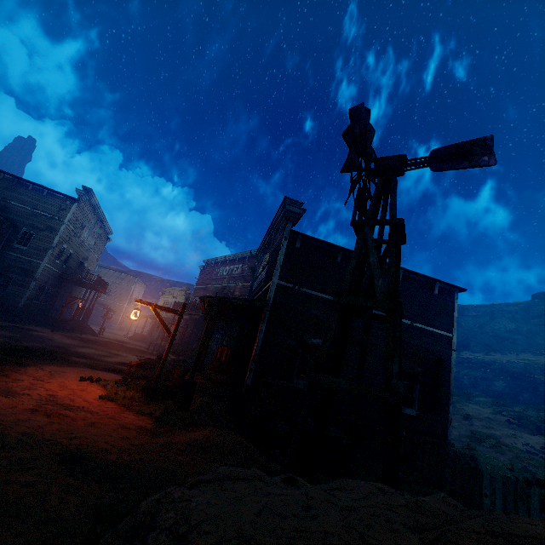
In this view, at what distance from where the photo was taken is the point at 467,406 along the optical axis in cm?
3059

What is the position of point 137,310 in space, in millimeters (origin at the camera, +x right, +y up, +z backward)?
(-4586, -1287, -9258)

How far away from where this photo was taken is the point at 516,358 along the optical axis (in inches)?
1774

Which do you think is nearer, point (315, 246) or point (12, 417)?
point (12, 417)

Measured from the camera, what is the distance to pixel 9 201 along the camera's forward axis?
22.6 meters

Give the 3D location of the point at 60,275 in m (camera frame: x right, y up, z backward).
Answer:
(-20.40, -0.29, -26.27)

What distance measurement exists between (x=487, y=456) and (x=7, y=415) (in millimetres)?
21991

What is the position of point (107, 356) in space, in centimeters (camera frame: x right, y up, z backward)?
(-1000, -509, -1653)

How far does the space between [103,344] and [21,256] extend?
9671 millimetres

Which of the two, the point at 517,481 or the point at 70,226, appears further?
the point at 70,226

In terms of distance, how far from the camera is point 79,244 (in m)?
28.4

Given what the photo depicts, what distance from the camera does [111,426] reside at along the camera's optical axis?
242 inches

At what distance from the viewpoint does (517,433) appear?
2280cm

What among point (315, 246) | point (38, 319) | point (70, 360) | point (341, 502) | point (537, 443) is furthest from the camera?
point (38, 319)

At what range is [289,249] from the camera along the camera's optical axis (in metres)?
10.7

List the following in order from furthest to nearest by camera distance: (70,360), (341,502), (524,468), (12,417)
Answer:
(524,468), (70,360), (12,417), (341,502)

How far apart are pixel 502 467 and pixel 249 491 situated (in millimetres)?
19533

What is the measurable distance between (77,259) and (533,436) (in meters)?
45.2

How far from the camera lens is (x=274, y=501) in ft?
4.68

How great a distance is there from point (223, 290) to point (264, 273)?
744 inches

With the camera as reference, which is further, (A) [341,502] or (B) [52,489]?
(B) [52,489]

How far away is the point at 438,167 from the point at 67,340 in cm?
2349

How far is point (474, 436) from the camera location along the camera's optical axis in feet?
71.9
